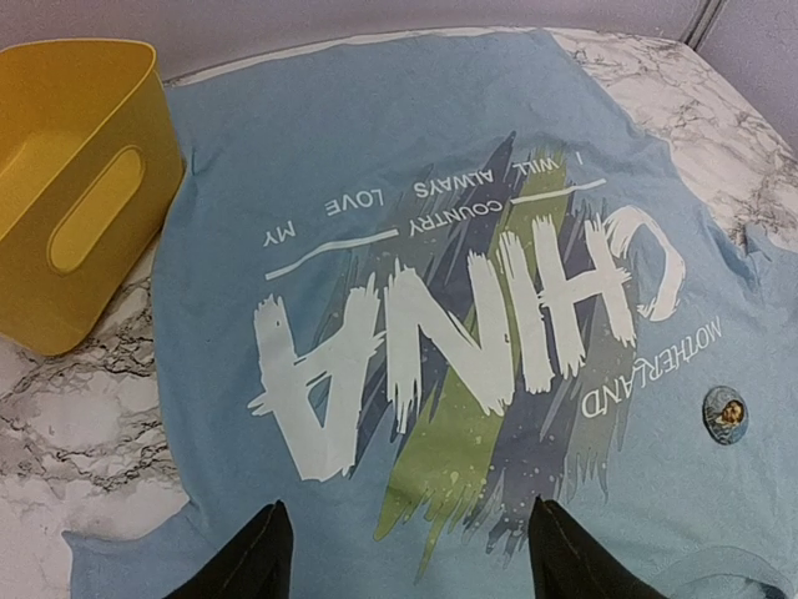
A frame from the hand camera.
**Question:** To bring the yellow basket located at (75, 187) to the middle of the view, should the image content be dragged right or left?
**Answer:** Right.

**Question:** Sweeping sideways from the photo's centre, which direction gets you to the edge without ever passing the yellow basket located at (75, 187), left or right?
**Answer:** Right.

**Question:** To push the small round brooch located at (726, 413) off the nearer of the photo's left and right edges, which side of it do I poke, left or right?
**Answer:** Left.

